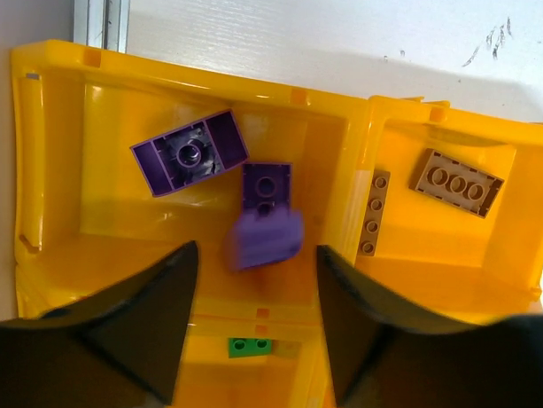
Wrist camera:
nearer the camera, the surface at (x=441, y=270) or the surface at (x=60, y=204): the surface at (x=60, y=204)
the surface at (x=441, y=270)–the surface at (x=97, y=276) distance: 24.1 centimeters
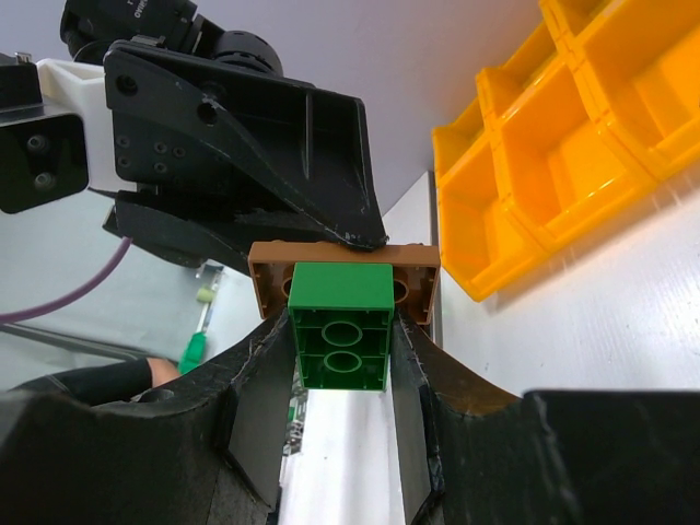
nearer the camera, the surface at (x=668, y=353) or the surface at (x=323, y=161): the surface at (x=323, y=161)
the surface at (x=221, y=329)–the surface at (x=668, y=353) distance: 245.9 centimeters
